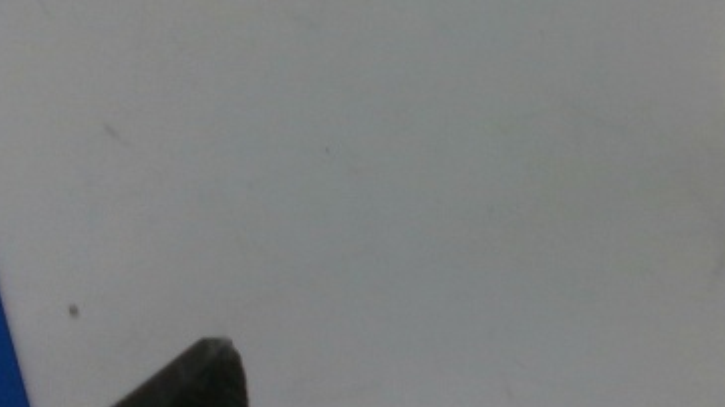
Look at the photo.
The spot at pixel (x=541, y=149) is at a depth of 0.28 metres.
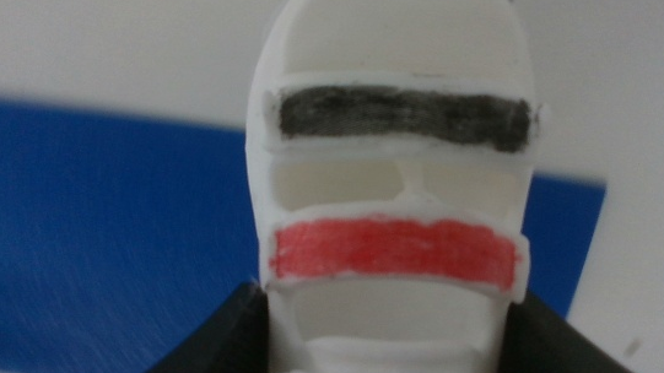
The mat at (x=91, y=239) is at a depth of 0.17 metres.
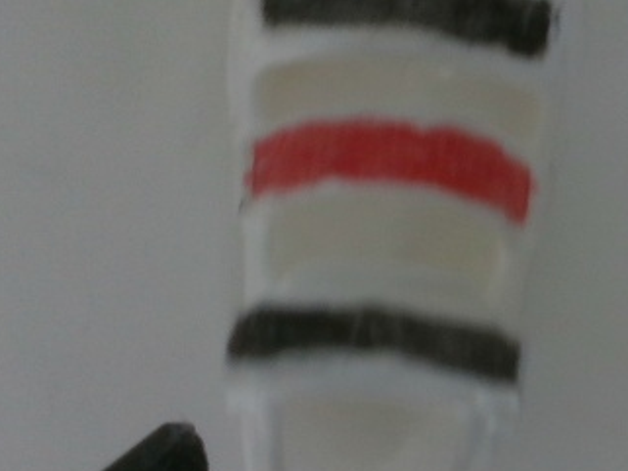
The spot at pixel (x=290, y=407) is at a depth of 0.14 metres.
